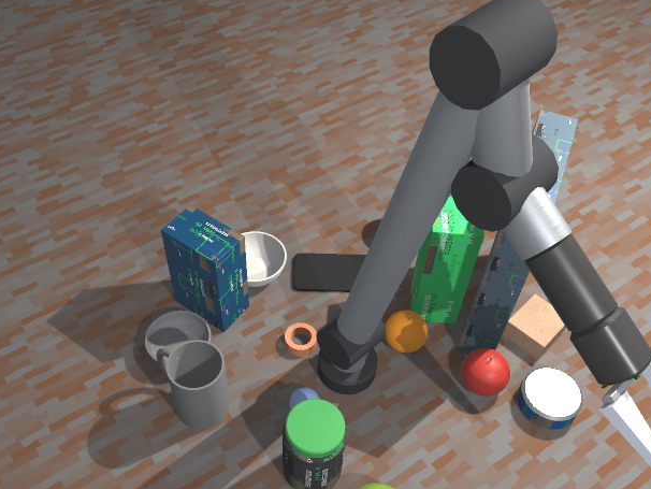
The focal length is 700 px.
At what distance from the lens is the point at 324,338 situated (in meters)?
0.946

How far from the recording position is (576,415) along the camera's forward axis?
0.973 meters

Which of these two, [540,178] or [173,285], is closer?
[540,178]

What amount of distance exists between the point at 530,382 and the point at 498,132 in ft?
1.759

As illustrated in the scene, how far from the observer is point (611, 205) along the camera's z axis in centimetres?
128.5

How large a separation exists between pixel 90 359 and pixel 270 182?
1.503 ft

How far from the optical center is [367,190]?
128.3 centimetres

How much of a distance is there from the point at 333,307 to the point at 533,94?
27.80 inches

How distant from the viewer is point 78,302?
1093 mm

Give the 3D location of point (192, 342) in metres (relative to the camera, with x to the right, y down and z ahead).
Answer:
(-0.177, 0.130, 0.925)

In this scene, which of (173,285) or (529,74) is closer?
(529,74)

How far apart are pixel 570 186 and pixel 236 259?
0.677 meters

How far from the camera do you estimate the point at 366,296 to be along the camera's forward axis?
0.826 meters

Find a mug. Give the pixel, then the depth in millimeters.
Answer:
(196, 373), 985 millimeters

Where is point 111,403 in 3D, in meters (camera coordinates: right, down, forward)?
(-0.305, 0.226, 0.982)

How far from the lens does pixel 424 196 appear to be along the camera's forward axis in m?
0.655

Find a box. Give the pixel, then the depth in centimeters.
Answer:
[534, 327], 105.7 centimeters

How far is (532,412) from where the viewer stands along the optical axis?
976 mm

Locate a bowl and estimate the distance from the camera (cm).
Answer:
[175,331], 105.8 cm
